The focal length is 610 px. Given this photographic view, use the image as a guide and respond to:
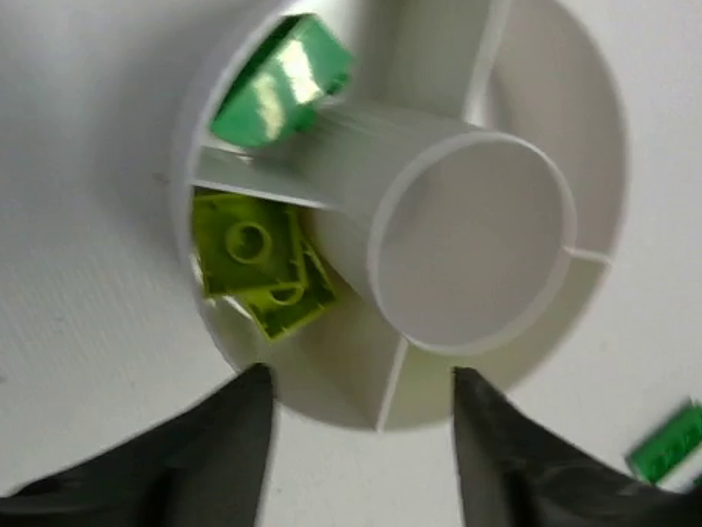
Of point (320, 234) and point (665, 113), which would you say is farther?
point (665, 113)

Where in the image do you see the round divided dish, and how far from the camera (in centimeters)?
(598, 123), 20.3 centimeters

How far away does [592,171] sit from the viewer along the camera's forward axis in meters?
0.213

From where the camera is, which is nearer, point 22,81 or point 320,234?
point 320,234

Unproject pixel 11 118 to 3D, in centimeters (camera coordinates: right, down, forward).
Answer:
(-11.9, -5.1, 22.4)

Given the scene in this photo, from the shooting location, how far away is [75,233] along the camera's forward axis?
243 mm

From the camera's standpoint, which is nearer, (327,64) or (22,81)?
(327,64)

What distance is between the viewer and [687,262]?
36.0 centimetres

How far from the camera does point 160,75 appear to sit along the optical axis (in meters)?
0.235

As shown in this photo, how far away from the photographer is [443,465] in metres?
0.346

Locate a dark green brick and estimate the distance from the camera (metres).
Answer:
(281, 82), 0.188 metres

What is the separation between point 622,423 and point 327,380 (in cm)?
26.7

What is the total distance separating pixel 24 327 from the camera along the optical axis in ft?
0.812

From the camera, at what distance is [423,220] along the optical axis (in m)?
0.228

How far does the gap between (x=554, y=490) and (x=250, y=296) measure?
0.155 m

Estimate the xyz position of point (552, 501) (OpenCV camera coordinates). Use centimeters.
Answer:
(2.3, 2.7, 6.5)

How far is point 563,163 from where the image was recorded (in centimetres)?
22.6

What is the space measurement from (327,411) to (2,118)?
154mm

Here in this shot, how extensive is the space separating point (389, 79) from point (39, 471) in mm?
225
